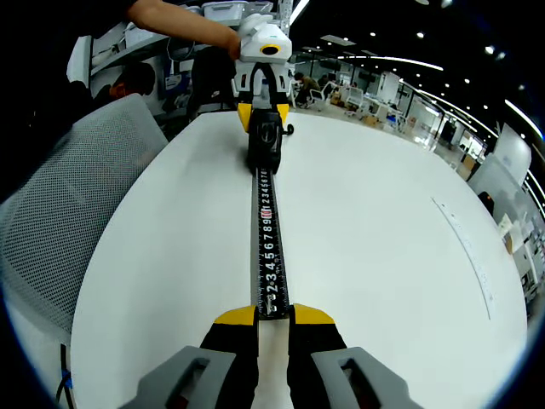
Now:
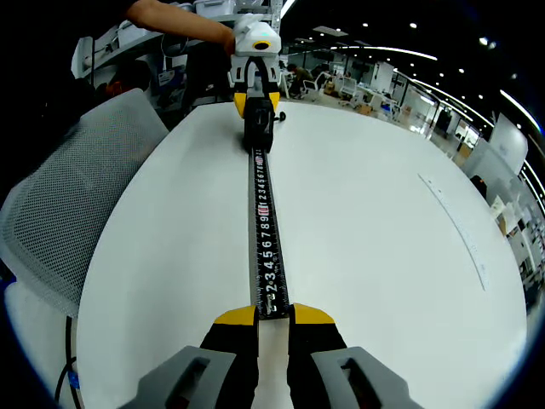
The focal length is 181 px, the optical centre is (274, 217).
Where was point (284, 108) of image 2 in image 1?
[292, 120]
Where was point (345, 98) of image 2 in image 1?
[351, 108]
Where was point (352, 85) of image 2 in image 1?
[358, 95]
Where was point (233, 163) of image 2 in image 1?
[237, 177]
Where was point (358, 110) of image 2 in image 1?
[364, 121]
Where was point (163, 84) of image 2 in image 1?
[170, 88]
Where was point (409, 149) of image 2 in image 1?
[419, 165]
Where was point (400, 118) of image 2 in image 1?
[405, 130]
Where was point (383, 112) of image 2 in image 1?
[389, 123]
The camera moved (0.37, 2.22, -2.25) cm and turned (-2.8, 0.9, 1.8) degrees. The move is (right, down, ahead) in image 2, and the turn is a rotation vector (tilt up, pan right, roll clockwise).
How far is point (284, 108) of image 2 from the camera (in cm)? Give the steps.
In image 1: (292, 120)
Lens distortion: too large to triangulate
Depth ~ 48.3 cm
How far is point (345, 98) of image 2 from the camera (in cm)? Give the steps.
In image 1: (351, 108)
Lens distortion: too large to triangulate
Depth ~ 355.4 cm
